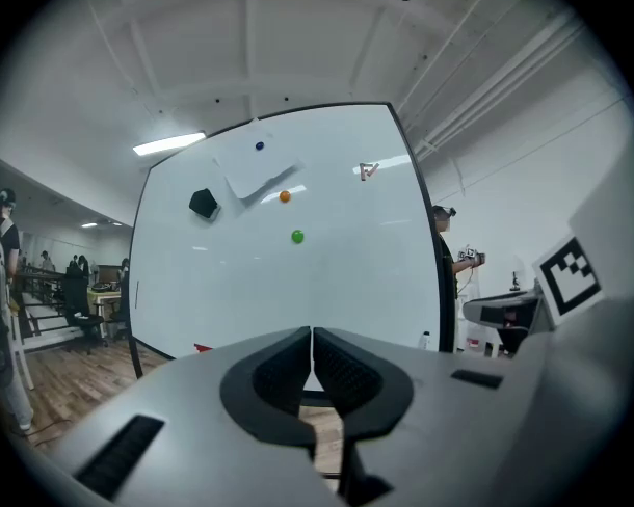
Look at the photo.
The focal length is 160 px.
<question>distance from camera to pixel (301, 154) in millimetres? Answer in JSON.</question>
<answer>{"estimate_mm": 426}</answer>
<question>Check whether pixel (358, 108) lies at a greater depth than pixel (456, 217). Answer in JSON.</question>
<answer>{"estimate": false}</answer>
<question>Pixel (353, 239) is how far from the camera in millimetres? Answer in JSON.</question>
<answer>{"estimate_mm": 371}</answer>
